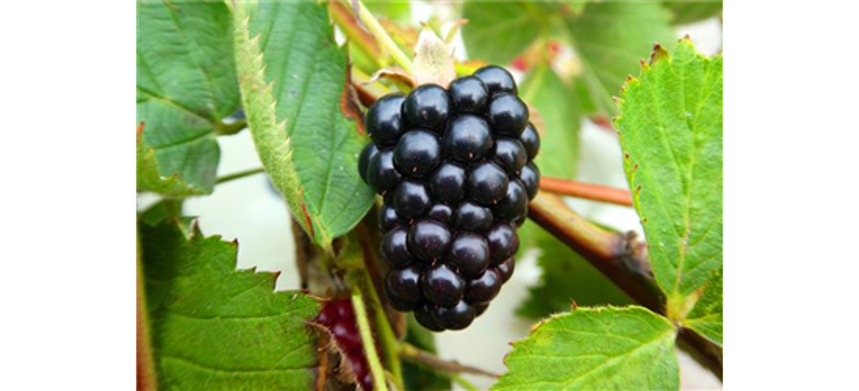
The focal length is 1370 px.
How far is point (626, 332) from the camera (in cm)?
15.8
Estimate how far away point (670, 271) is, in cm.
16.2
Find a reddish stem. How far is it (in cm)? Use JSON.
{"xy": [585, 191], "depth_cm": 18.7}
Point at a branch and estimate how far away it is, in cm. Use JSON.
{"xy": [615, 263], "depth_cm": 18.1}
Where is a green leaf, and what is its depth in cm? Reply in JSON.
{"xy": [675, 165], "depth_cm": 16.1}
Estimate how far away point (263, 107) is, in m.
0.159
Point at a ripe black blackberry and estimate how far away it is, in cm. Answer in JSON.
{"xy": [452, 191], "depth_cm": 15.1}
